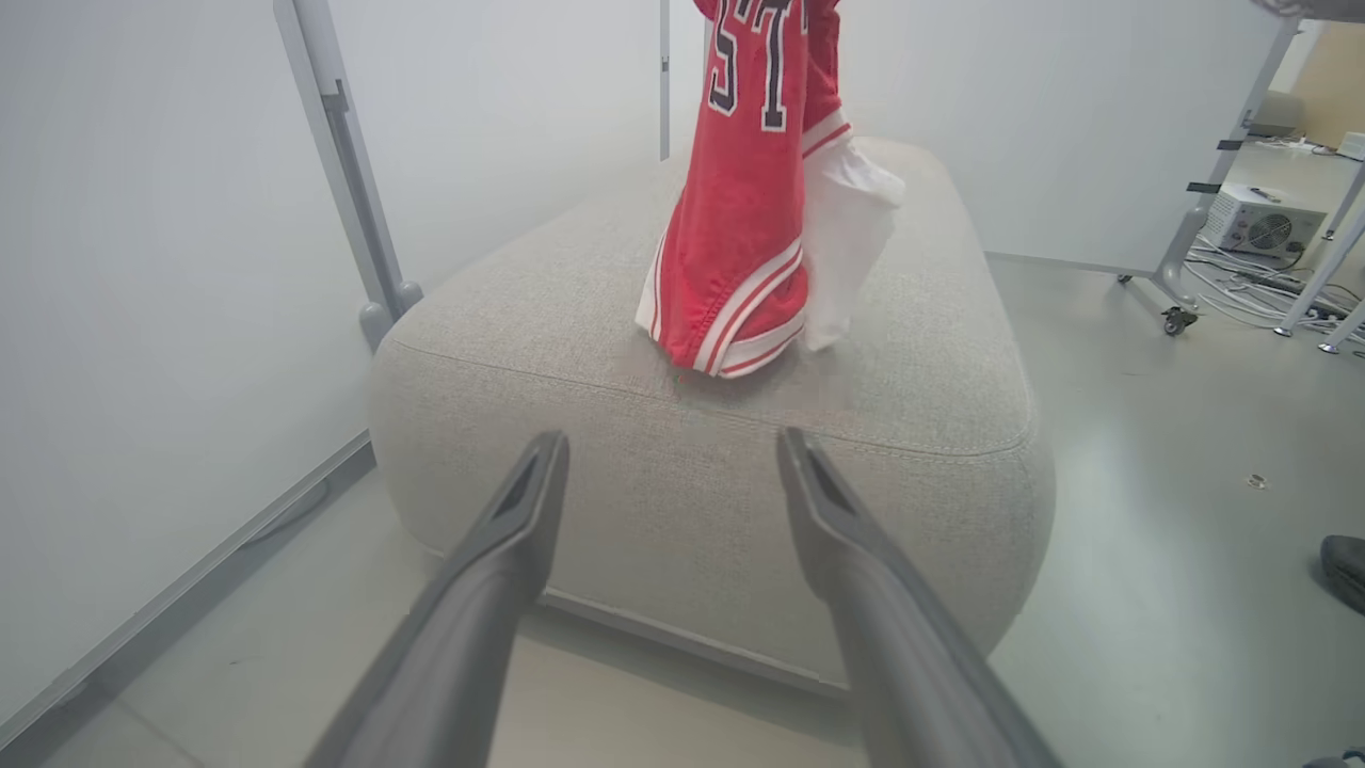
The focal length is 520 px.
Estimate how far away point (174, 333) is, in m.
0.49
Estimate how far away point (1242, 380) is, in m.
1.02
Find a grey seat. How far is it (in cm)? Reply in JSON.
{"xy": [748, 481], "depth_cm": 34.8}
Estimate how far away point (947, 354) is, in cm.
37.2
